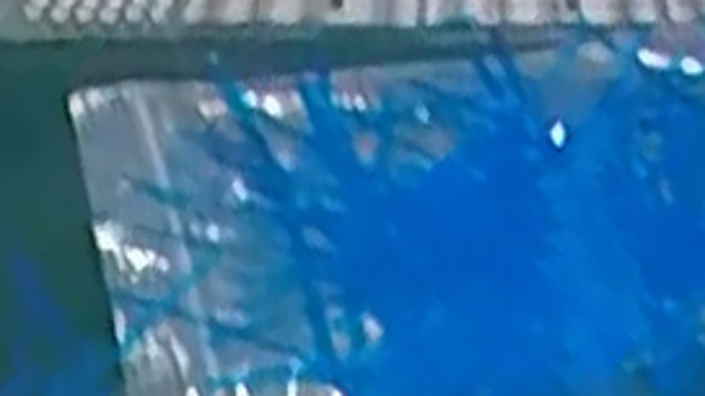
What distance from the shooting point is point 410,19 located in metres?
0.46

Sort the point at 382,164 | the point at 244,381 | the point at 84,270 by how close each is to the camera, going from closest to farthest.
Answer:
the point at 244,381 → the point at 84,270 → the point at 382,164

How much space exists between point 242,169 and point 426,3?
0.10 m

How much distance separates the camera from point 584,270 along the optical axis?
354 millimetres

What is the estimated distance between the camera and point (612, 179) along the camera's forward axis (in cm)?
38.8

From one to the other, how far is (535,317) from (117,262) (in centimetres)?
8.3

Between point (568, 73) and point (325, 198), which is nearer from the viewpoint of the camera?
point (325, 198)

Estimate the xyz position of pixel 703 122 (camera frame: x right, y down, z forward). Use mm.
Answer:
(80, -17, 397)

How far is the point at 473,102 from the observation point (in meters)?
0.42

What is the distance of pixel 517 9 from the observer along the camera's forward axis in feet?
1.51

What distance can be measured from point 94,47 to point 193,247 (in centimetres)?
10.9

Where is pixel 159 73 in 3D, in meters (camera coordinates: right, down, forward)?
(-0.046, -0.030, 0.425)

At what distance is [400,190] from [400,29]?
0.08 metres

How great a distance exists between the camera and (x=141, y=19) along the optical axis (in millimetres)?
458

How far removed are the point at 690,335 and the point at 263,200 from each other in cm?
10.0

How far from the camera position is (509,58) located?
1.414ft

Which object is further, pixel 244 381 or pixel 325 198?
pixel 325 198

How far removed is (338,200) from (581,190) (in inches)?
2.13

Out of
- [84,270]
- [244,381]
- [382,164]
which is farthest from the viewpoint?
[382,164]

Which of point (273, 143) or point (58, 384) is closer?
point (58, 384)

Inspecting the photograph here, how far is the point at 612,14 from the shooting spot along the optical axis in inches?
17.86

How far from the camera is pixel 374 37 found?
45.0 cm

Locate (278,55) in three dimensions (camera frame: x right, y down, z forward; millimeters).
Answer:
(-18, -35, 431)
